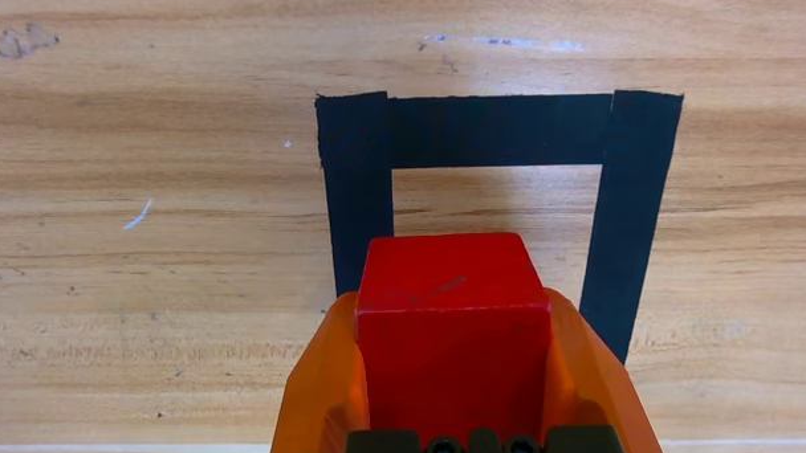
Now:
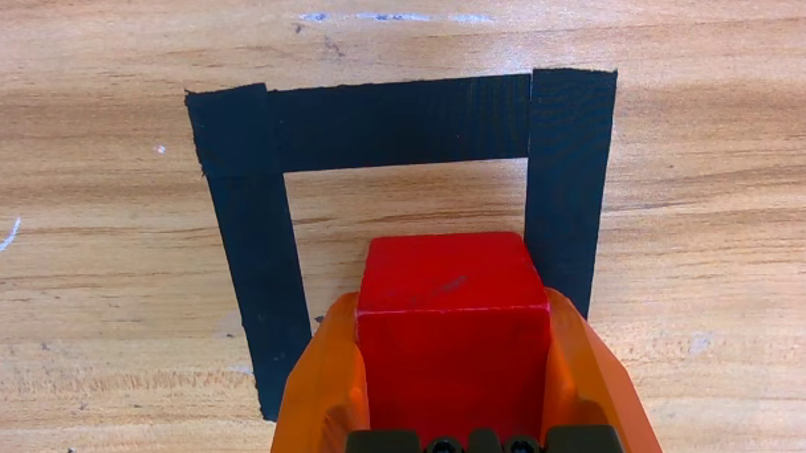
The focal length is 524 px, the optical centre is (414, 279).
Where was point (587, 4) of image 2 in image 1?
[664, 39]
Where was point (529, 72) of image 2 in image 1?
[611, 92]
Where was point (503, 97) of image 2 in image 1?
[586, 112]
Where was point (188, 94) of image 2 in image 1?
[319, 98]
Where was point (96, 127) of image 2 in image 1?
[233, 123]
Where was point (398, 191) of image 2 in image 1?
[488, 188]
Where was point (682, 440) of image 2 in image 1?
[709, 417]
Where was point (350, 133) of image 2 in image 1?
[454, 137]
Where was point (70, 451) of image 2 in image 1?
[160, 414]
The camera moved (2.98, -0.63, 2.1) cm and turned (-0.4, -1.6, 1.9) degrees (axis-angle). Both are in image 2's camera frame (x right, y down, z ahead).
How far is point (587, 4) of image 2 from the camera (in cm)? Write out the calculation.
Match in image 1: (664, 39)
Lens distortion: small
Without the rotation = (664, 39) rotated by (0.4, 1.6, -1.9) degrees = (675, 23)
Disparity in x = 675 - 587 = 88 px
Pixels from centre = 675 - 414 = 261 px
Depth = (focal length * move right - pixels from centre * move ahead) / disparity = (524 * 2.98 - 261 * 2.1) / 88 = (1561.52 - 548.1) / 88 = 1013.42 / 88 = 11.5 cm
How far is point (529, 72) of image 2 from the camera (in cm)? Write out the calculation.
Match in image 1: (611, 92)
Lens distortion: small
Without the rotation = (611, 92) rotated by (0.4, 1.6, -1.9) degrees = (622, 79)
Disparity in x = 622 - 529 = 93 px
Pixels from centre = 622 - 414 = 208 px
Depth = (focal length * move right - pixels from centre * move ahead) / disparity = (524 * 2.98 - 208 * 2.1) / 93 = (1561.52 - 436.8) / 93 = 1124.72 / 93 = 12.1 cm
